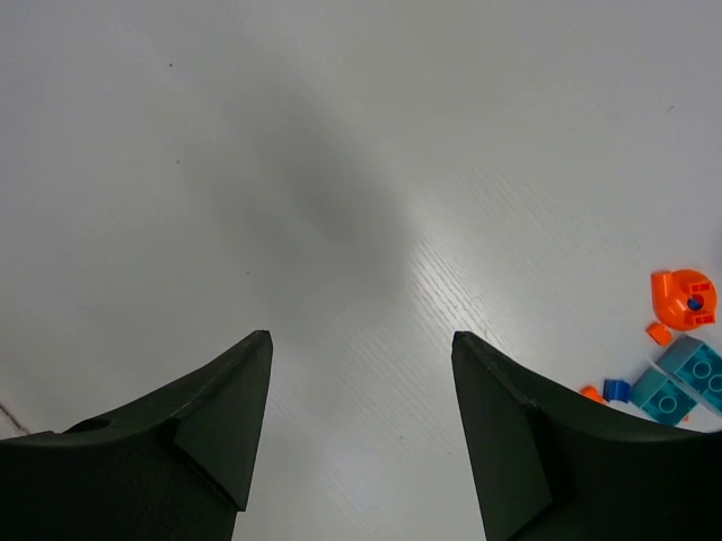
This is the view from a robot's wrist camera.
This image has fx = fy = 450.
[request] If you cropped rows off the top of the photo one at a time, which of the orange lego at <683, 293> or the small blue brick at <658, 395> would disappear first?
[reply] the orange lego
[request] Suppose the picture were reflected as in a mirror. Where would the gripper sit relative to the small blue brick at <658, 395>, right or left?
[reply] right
